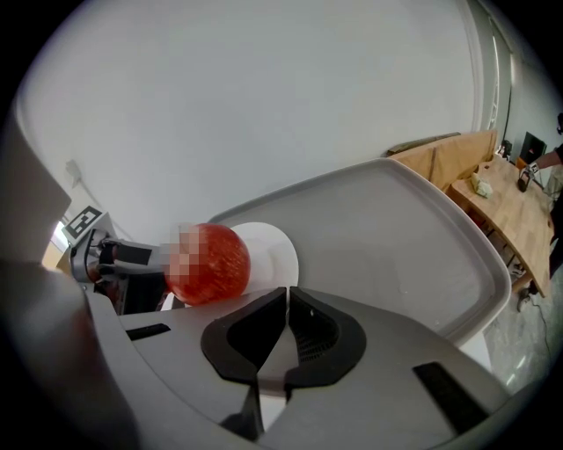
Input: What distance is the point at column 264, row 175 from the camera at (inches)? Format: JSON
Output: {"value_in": 14.0}
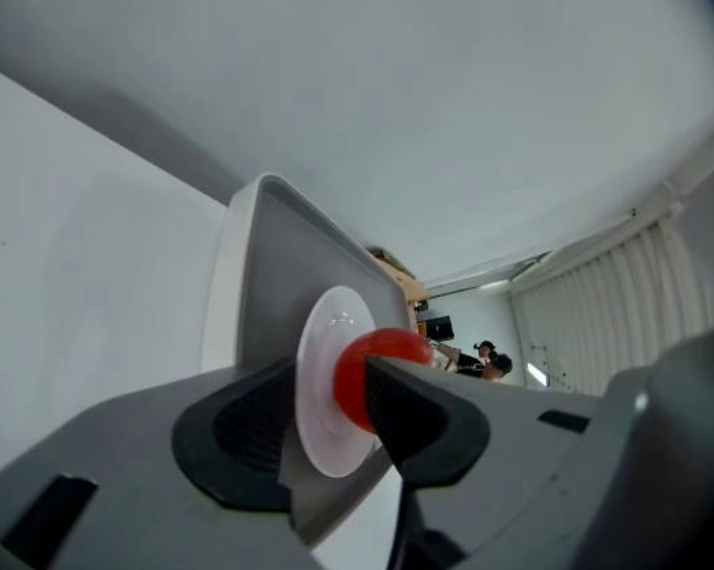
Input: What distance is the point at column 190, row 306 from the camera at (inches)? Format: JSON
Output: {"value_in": 3.7}
